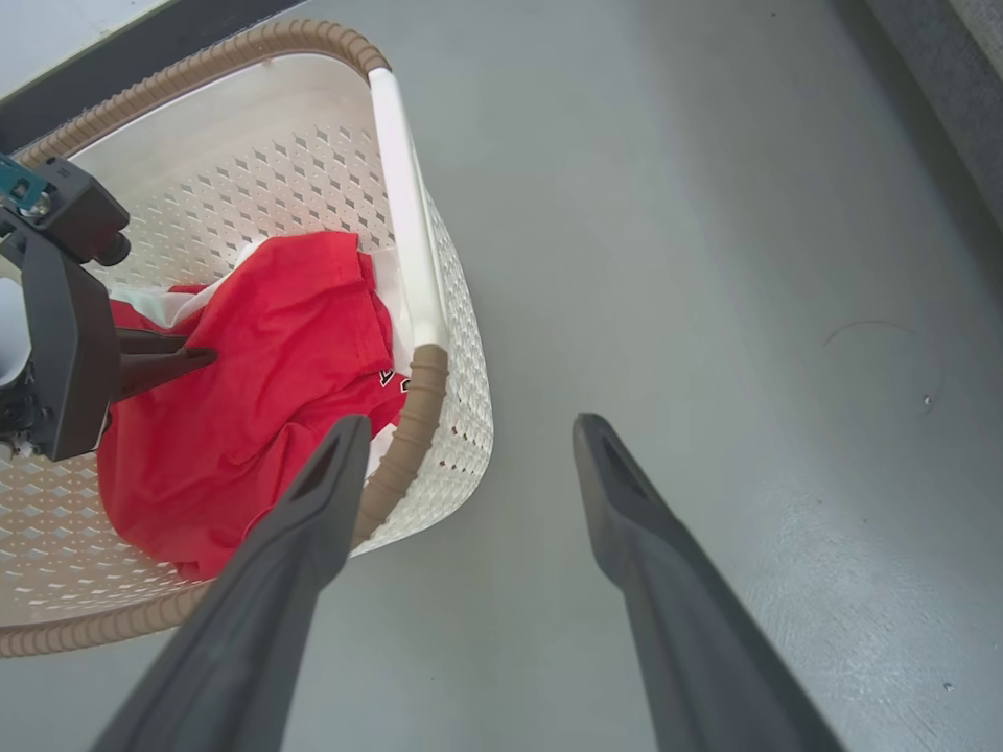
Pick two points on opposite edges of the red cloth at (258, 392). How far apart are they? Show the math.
Real size: about 20.9 cm
Edges: (110, 519), (375, 293)
Apparent size = sqrt((375 - 110)^2 + (519 - 293)^2) = 348 px
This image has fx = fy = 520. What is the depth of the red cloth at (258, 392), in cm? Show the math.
Distance from the camera = focal length * real size / apparent size = 520 * 20.9 / 348 = 31.2 cm
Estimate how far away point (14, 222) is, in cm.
19.7
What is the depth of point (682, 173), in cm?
30.9
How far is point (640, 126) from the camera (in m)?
0.324
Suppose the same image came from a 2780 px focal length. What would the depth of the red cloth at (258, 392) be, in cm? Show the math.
Distance from the camera = focal length * real size / apparent size = 2780 * 20.9 / 348 = 167.0 cm
